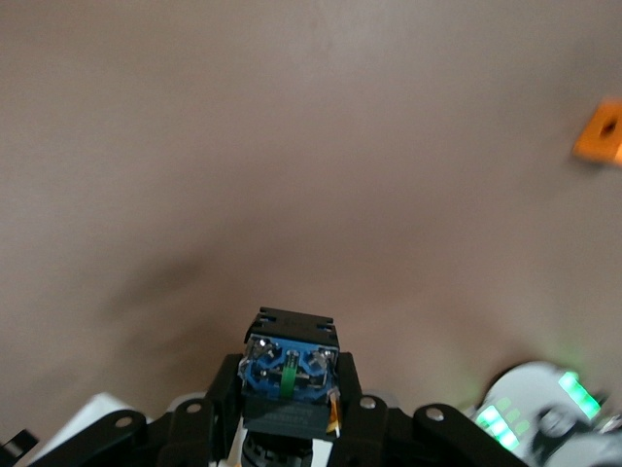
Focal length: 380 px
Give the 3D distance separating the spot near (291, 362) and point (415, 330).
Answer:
53.4 cm
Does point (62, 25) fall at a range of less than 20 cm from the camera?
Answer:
No
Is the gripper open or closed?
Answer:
It isn't clear from this view, because the gripper's fingers can't be made out well enough to tell.
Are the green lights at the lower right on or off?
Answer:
They are on.
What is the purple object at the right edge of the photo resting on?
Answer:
The object at the right edge is orange, not purple, and it appears to be on the plain brownish-grey surface.
